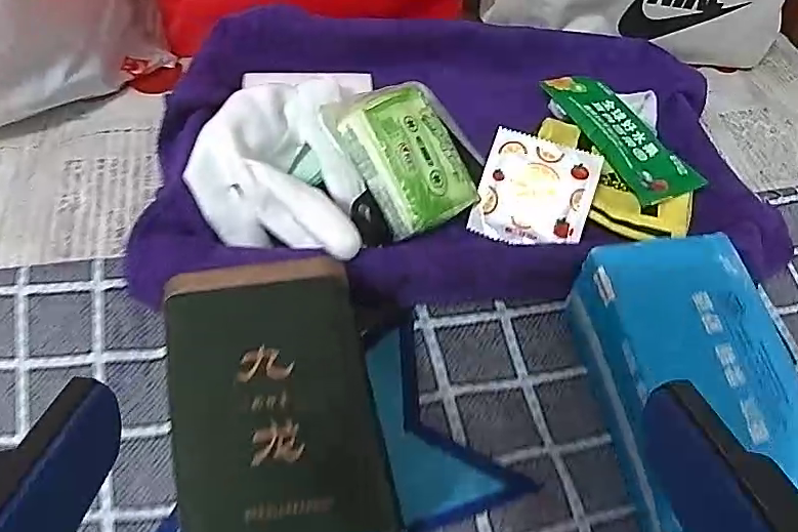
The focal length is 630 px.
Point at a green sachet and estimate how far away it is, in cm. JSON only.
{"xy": [621, 140], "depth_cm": 38.3}
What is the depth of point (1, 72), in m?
0.337
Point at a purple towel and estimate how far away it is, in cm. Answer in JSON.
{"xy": [442, 69], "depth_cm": 45.2}
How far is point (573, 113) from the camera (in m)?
0.400
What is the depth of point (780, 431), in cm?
22.6
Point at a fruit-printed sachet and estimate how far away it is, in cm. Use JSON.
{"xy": [529, 192], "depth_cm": 35.1}
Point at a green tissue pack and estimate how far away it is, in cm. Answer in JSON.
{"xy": [406, 161], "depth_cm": 33.1}
